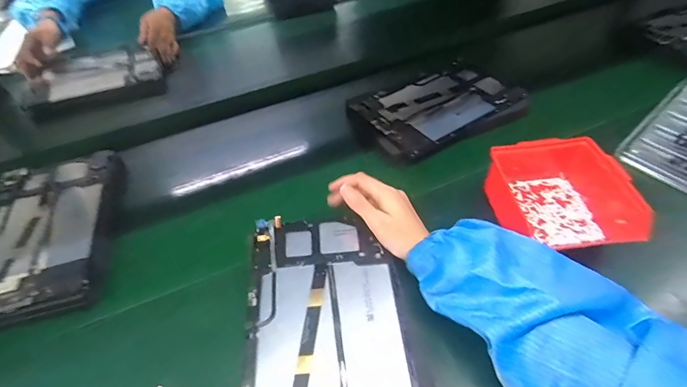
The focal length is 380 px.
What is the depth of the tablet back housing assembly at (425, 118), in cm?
59.8
